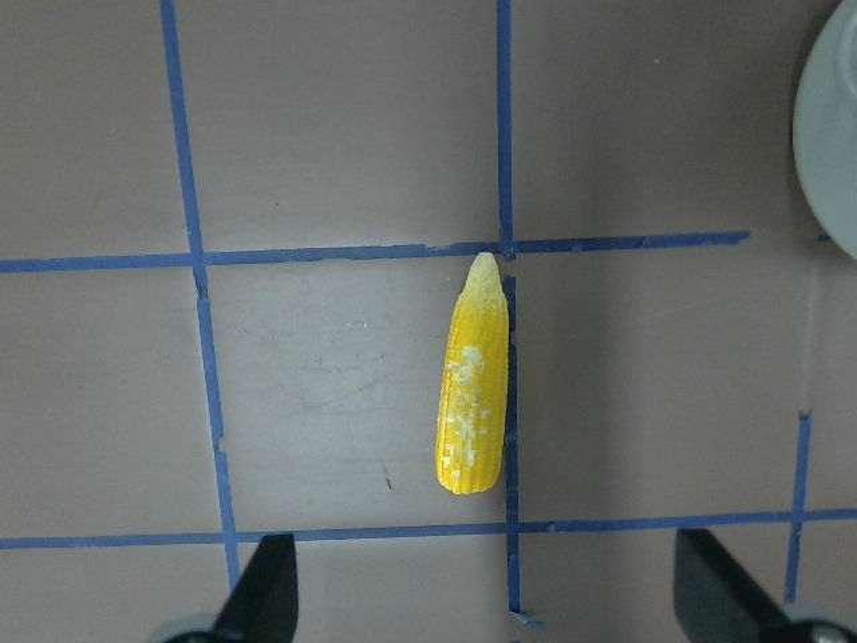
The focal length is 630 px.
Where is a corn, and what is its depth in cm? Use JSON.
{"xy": [472, 415], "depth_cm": 44.4}
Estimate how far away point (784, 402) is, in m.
0.490
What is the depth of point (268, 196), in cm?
46.0
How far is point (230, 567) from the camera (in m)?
0.527
